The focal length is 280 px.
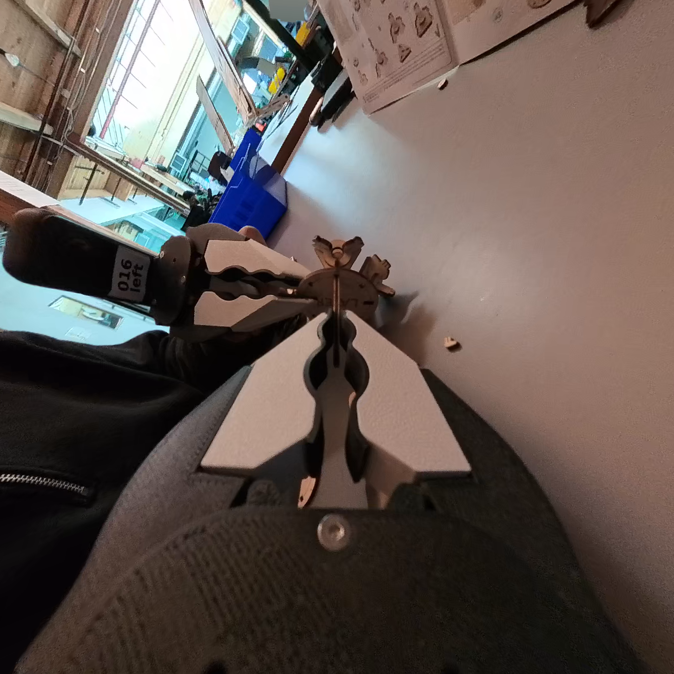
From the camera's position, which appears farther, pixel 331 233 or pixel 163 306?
pixel 331 233

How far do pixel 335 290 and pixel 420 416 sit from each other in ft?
0.306

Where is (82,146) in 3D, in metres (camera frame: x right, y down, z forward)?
(-4.034, -3.017, 4.479)

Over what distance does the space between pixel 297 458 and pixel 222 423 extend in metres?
0.022

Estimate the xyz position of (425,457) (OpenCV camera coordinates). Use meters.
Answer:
(0.021, 0.028, 0.067)

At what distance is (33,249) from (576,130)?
295 mm

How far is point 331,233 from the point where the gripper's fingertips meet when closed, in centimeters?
20.6

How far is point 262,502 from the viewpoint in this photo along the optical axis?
0.188 ft

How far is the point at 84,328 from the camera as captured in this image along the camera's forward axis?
3904 millimetres

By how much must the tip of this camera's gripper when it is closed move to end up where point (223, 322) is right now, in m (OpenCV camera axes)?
(-0.078, 0.005, 0.042)

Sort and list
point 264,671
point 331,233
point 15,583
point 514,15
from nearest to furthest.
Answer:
point 264,671 → point 15,583 → point 514,15 → point 331,233

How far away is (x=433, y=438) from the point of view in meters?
0.071

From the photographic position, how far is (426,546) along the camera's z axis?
1.90 inches

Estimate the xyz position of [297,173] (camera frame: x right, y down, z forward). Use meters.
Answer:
(-0.086, -0.357, 0.617)

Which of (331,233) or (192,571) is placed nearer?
(192,571)

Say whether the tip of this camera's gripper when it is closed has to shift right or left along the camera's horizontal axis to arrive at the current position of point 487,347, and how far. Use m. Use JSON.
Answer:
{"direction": "right", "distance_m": 0.069}

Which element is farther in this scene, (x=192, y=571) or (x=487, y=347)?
(x=487, y=347)

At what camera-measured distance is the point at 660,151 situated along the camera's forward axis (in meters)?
0.107

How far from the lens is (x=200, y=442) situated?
2.74 inches

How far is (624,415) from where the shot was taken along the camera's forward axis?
3.41 inches

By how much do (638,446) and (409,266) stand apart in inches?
5.66

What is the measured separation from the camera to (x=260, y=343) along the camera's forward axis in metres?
0.337

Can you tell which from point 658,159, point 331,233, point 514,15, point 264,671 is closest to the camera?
point 264,671

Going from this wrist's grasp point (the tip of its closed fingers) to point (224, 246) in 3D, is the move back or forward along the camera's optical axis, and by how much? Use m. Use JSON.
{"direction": "forward", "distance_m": 0.049}

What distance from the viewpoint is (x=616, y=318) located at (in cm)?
9.7

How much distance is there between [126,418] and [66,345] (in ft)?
0.416

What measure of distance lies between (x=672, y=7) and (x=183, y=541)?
10.30 inches
